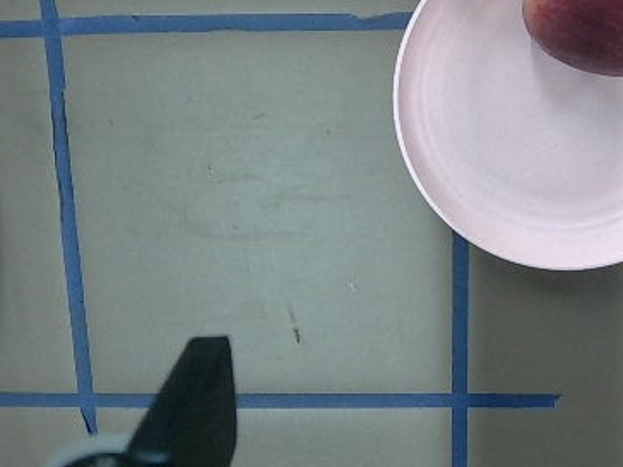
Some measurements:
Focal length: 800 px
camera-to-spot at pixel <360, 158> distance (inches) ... 18.8
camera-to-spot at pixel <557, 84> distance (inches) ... 17.5
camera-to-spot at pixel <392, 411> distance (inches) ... 20.5
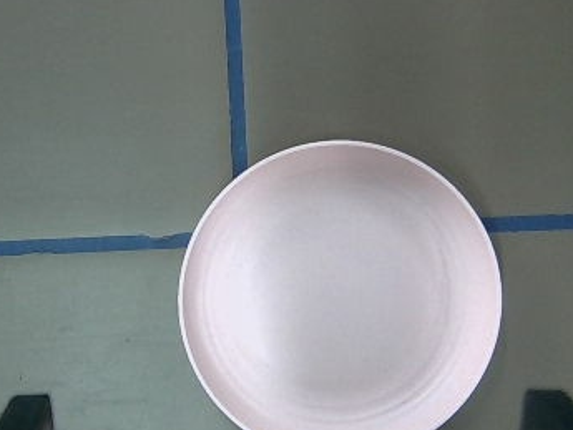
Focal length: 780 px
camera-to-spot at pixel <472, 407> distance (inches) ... 20.3
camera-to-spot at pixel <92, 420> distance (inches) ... 20.0
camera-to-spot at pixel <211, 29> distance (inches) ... 19.6
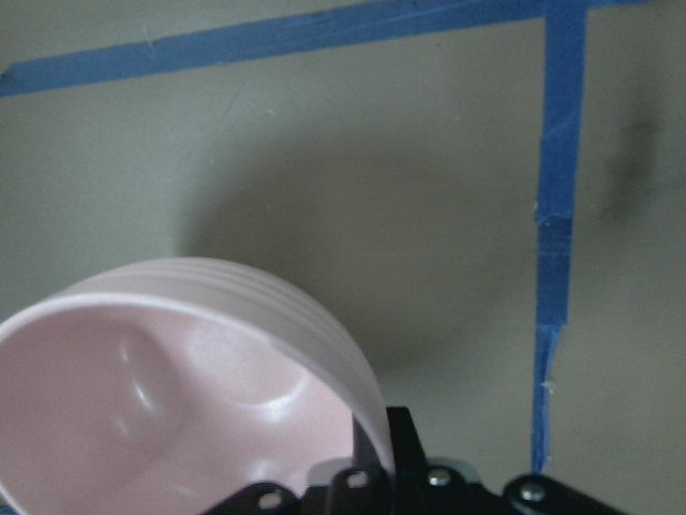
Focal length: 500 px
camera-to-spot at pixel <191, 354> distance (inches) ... 7.2
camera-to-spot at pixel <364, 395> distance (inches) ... 5.0
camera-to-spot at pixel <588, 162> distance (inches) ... 5.6
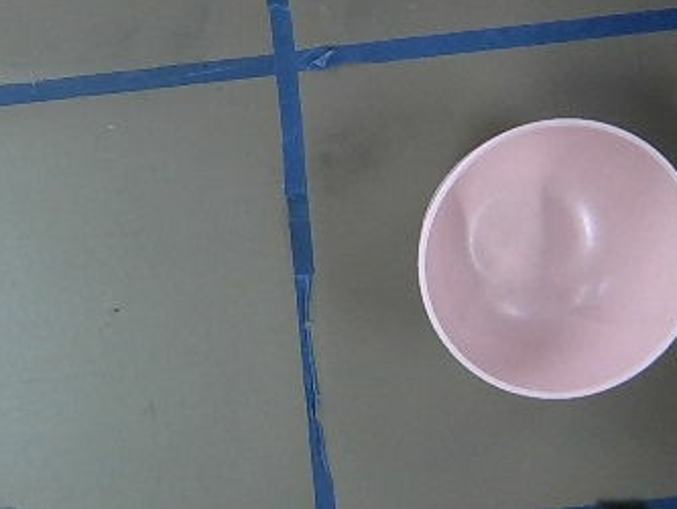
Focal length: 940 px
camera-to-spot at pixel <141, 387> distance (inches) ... 18.1
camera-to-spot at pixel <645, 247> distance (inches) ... 17.3
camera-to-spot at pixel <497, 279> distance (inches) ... 18.3
